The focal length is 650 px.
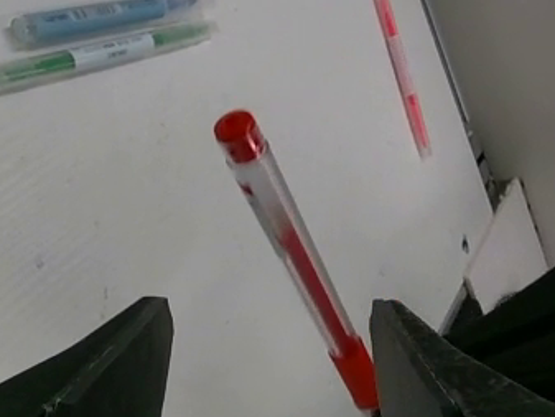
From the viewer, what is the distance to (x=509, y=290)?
25.06 inches

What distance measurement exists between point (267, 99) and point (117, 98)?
0.109 m

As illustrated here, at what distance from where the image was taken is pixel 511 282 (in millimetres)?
644

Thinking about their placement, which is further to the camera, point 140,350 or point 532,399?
point 140,350

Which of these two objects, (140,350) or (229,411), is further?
(229,411)

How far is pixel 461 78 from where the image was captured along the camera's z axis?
0.674 meters

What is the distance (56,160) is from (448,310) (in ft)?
1.215

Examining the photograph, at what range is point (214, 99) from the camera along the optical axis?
35.1 centimetres

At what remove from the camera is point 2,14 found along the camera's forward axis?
0.861 feet

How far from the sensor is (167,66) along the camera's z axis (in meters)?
0.328

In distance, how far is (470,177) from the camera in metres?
0.610

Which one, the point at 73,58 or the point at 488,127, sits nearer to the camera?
the point at 73,58

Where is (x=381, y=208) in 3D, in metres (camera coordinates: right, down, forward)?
(0.076, 0.000, 0.473)

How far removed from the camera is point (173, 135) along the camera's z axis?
325mm

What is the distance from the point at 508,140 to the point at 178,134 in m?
0.466

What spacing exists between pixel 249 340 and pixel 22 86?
0.169 meters

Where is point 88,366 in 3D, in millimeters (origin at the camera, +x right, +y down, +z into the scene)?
(-29, 25, 99)

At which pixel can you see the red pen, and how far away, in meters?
(298, 261), 0.160 meters
